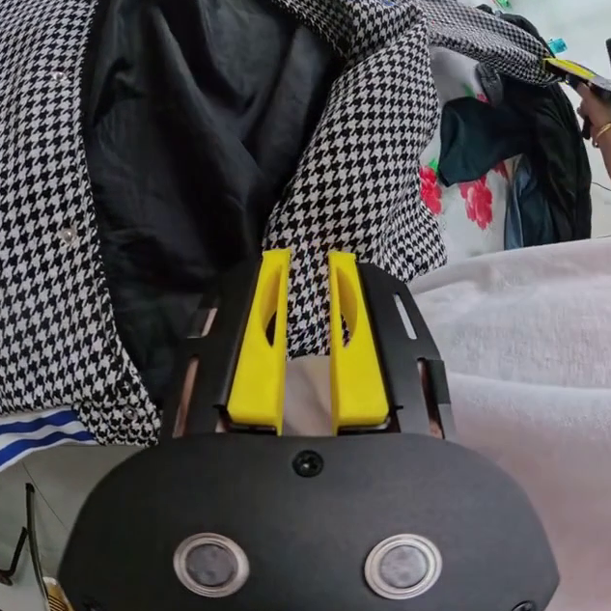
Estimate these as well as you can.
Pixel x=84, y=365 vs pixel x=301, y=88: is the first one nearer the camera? Yep
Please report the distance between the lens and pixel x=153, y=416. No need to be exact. Roughly 185 millimeters from the viewpoint.
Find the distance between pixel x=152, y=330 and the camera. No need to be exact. 201 millimeters from the camera.
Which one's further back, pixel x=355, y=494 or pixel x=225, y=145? pixel x=225, y=145
